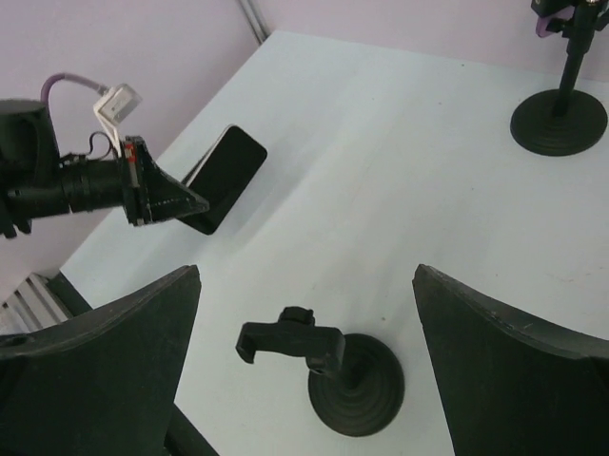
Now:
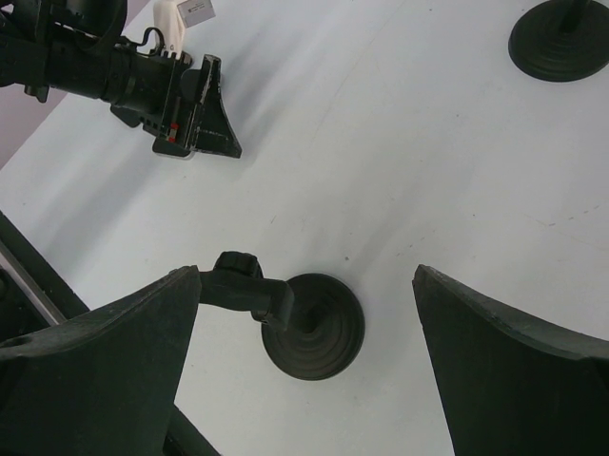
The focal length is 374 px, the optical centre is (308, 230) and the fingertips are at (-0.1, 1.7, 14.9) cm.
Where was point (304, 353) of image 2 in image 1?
[348, 409]
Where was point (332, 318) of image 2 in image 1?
[374, 375]
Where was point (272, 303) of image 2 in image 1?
[329, 346]
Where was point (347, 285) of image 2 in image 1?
[386, 344]
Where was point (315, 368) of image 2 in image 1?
[359, 424]
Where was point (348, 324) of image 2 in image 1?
[389, 381]
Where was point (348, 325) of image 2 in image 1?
[389, 382]
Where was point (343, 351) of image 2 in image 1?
[385, 407]
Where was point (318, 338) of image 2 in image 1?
[361, 394]
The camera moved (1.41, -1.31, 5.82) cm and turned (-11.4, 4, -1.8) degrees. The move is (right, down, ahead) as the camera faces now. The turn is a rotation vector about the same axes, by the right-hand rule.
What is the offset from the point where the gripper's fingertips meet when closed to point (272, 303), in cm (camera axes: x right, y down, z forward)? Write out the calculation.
In image 1: (329, 346)
Lens distortion: small
With the camera's turn undone = (329, 346) rotated by (11.4, -4, 1.8) degrees = (300, 268)
Disparity in y = 268 − 303 = -35 px
Pixels from centre = 268 − 230 = 38 px
Depth = (focal length × move down − pixels from centre × move ahead) / disparity = (374 × (-1.31) − 38 × 5.82) / (-35) = (-489.94 − 221.16) / (-35) = -711.1 / (-35) = 20.3 cm
Right of the camera = (x − centre x) × depth / focal length = (272 − 308) × 20.3 / 374 = -2.0 cm
Down from the camera = (y − centre y) × depth / focal length = (303 − 230) × 20.3 / 374 = 4.0 cm
From the fingertips = (right, down, depth) − fingertips = (-2.0, 4.0, 20.3) − (-0.1, 1.7, 14.9) = (-1.9, 2.3, 5.4) cm
Between the fingers? no
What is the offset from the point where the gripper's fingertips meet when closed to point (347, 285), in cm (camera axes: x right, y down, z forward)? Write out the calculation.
In image 1: (386, 344)
Lens distortion: small, but the point shifts too little to triangulate reliably
Depth by eye ≈ 41.2 cm
Right of the camera = (x − centre x) × depth / focal length = (347 − 308) × 41.2 / 374 = 4.3 cm
Down from the camera = (y − centre y) × depth / focal length = (285 − 230) × 41.2 / 374 = 6.1 cm
From the fingertips = (right, down, depth) − fingertips = (4.3, 6.1, 41.2) − (-0.1, 1.7, 14.9) = (4.4, 4.4, 26.3) cm
Between the fingers? no
